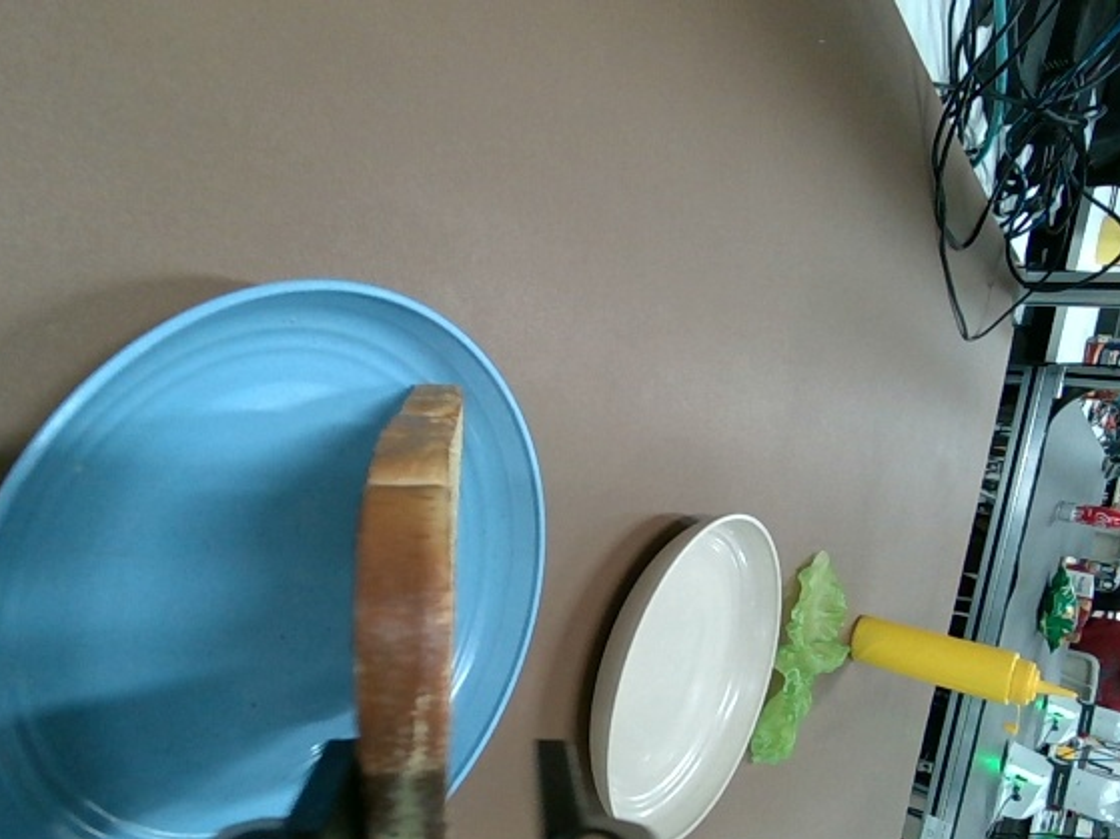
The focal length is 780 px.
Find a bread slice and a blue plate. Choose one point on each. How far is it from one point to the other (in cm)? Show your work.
Bread slice: pixel (403, 605), depth: about 13.6 cm
Blue plate: pixel (151, 665), depth: about 21.6 cm
Difference in the image plane: about 8.5 cm
Depth difference = 21.6 - 13.6 = 8.0 cm
Distance = sqrt(difference in the image plane^2 + depth difference^2) = sqrt(8.5^2 + 8.0^2) = 11.7 cm
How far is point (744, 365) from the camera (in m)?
0.476
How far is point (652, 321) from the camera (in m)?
0.389
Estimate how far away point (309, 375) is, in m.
0.236
